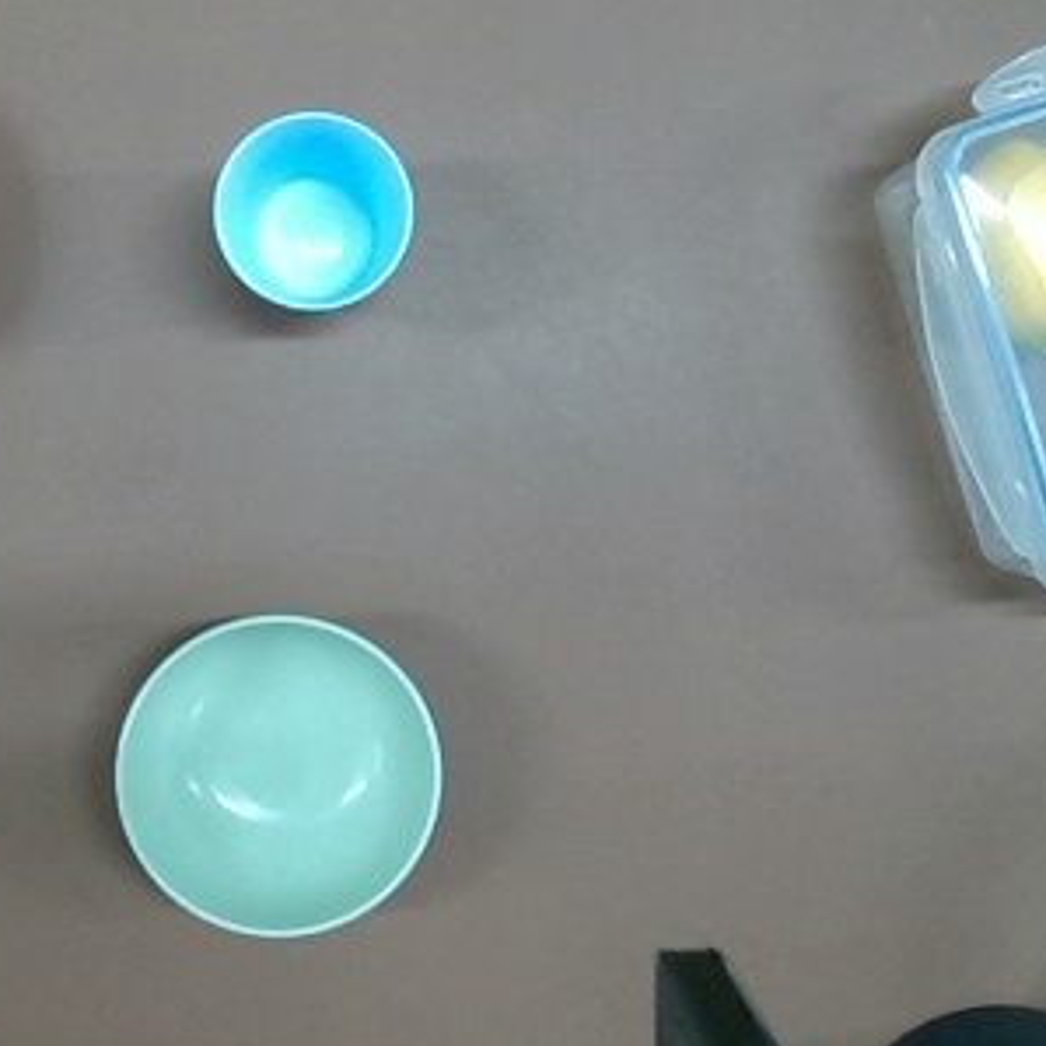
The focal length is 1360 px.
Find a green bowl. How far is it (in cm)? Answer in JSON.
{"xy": [278, 750], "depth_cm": 61.0}
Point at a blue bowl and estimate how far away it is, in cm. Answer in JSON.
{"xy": [316, 194], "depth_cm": 58.8}
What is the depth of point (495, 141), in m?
0.606
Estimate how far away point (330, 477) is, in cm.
61.1
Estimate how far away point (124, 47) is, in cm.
60.1
